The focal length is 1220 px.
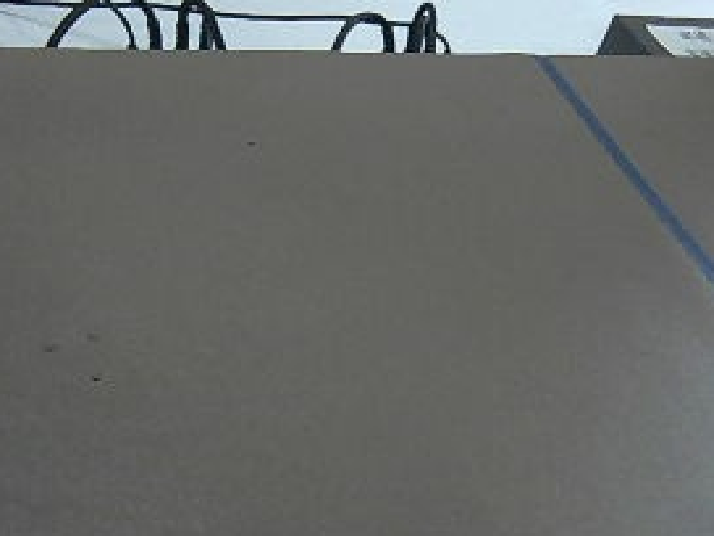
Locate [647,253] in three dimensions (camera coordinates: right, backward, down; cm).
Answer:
(14.7, -61.7, -0.7)

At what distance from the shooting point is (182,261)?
516 millimetres

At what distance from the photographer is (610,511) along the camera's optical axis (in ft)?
1.555

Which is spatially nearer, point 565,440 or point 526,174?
point 565,440

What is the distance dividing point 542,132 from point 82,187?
26.6 centimetres

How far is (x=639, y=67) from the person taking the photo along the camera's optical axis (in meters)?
0.767

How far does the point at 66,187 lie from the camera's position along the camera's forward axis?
53.1 cm

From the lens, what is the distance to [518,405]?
50.5 cm

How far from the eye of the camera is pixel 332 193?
0.582 meters

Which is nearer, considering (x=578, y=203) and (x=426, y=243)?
(x=426, y=243)

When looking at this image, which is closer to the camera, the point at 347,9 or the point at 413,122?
the point at 413,122

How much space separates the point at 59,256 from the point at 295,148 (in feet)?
0.477

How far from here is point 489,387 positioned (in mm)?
509

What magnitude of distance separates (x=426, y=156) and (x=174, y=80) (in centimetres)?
13.2

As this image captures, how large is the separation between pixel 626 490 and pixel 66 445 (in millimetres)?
219

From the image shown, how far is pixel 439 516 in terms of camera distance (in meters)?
0.448

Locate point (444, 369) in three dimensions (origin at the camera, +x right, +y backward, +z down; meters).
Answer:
(0.037, -0.510, 0.043)

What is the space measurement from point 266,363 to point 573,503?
0.133m

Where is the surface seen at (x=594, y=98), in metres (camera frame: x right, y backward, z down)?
(0.140, -0.721, -0.099)

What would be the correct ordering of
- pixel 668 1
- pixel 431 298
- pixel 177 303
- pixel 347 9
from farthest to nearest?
pixel 668 1 > pixel 347 9 > pixel 431 298 > pixel 177 303

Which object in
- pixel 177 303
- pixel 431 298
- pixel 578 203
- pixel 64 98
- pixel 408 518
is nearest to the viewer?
pixel 408 518

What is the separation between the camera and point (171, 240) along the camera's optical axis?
52.4cm
